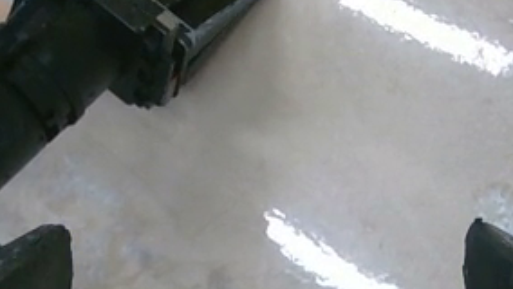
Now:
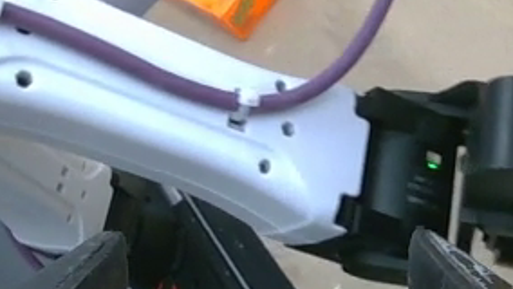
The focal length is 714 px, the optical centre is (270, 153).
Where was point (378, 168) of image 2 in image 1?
moved
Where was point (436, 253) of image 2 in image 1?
on the gripper
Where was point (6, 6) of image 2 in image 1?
moved
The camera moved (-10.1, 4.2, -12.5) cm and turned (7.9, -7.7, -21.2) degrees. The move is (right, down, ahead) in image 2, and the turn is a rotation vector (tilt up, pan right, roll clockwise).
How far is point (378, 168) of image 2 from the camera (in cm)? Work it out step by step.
Same point in image 1: it moved, so can't triangulate
Depth by eye ≈ 29.1 cm
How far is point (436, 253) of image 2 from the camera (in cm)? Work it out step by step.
Same point in image 1: it moves with the camera, so can't triangulate
Depth by eye ≈ 12.4 cm
